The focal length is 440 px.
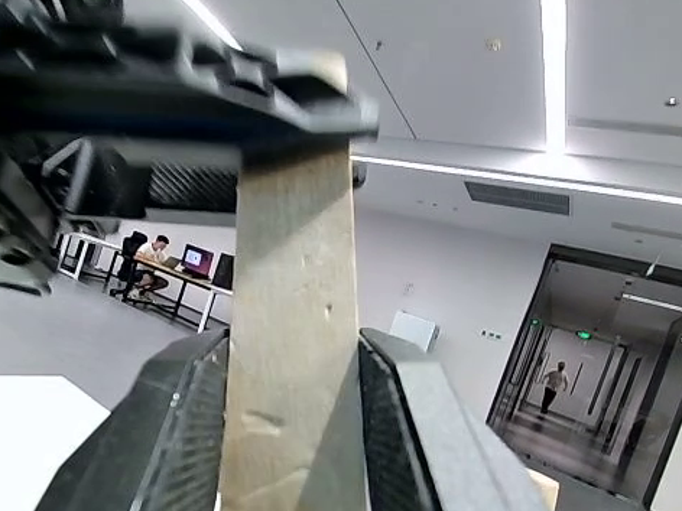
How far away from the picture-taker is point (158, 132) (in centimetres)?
10.9

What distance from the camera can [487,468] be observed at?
2.37 inches

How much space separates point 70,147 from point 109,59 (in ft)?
0.138

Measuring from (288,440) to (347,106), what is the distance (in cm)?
8.6

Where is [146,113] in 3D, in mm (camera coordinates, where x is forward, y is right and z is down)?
(106, -47, -34)

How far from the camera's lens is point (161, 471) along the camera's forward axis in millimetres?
56

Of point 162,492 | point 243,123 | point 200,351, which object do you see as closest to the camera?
point 162,492

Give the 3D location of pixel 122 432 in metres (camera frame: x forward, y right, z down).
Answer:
(0.060, -0.033, 0.026)

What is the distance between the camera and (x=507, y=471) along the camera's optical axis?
0.061 metres

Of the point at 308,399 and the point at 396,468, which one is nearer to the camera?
the point at 396,468

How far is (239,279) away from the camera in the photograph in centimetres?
10.5

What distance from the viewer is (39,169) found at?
0.415ft

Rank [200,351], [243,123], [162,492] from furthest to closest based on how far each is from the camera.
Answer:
[243,123] → [200,351] → [162,492]

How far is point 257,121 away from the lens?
110 mm

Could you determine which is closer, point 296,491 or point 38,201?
point 296,491

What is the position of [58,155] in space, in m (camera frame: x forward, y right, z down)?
(0.133, -0.088, -0.031)

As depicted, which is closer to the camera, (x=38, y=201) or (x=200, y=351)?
(x=200, y=351)

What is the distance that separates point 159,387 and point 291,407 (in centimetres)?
3.1

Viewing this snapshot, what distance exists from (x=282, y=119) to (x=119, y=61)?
4.1cm

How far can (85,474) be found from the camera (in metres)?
0.054

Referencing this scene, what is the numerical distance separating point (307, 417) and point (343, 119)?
7.5 centimetres

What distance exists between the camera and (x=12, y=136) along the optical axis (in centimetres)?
10.3

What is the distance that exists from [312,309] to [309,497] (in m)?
0.041
